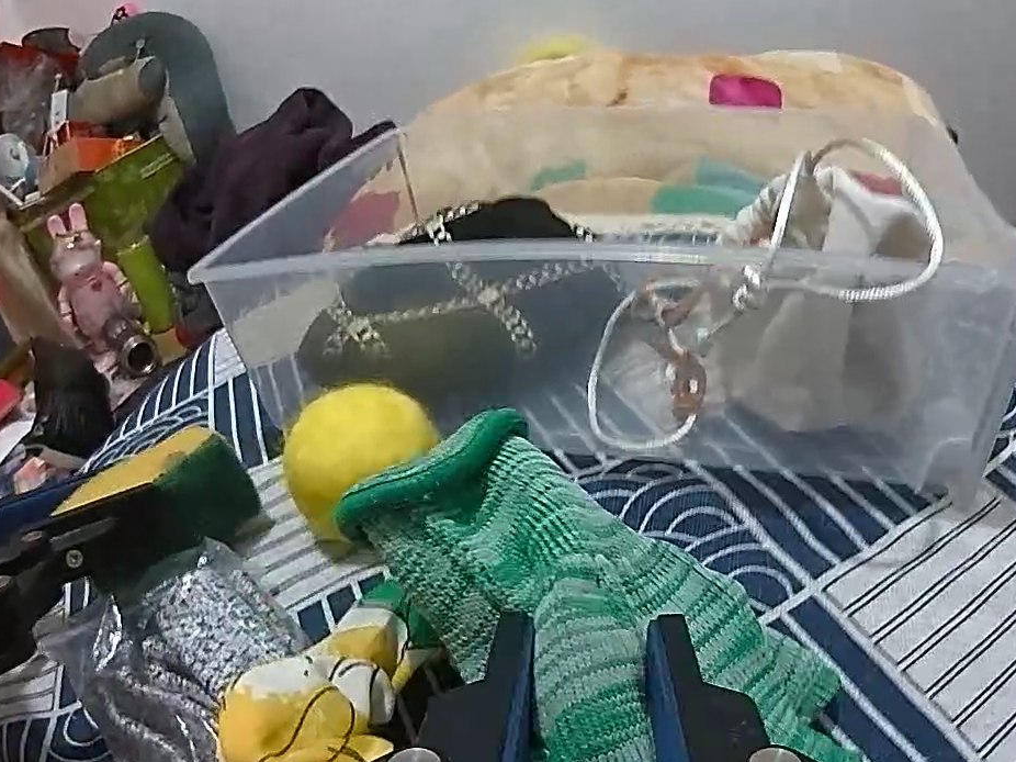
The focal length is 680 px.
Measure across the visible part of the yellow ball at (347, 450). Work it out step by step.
True size ≈ 4.6 cm
Edge pixels: (297, 509), (400, 390)
Size in pixels = √((400 - 297)² + (509 - 390)²) = 157 px
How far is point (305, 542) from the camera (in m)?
0.201
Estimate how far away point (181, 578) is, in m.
0.156
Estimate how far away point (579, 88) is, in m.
0.708
